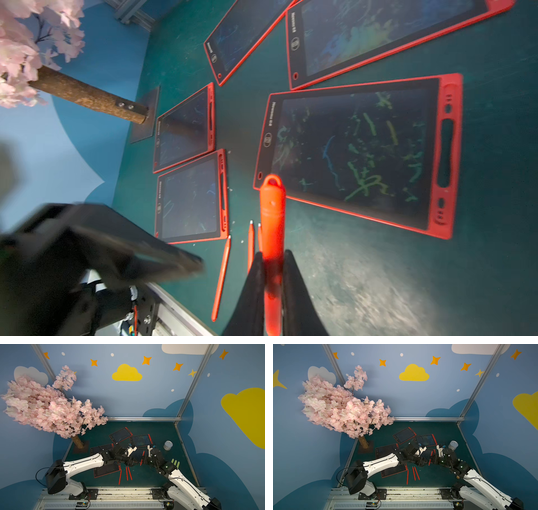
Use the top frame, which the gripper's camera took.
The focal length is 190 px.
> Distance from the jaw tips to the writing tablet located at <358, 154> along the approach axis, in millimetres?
134 millimetres.
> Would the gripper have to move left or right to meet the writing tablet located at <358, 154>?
Right.
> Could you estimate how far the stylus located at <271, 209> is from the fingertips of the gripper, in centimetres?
3.3 centimetres.
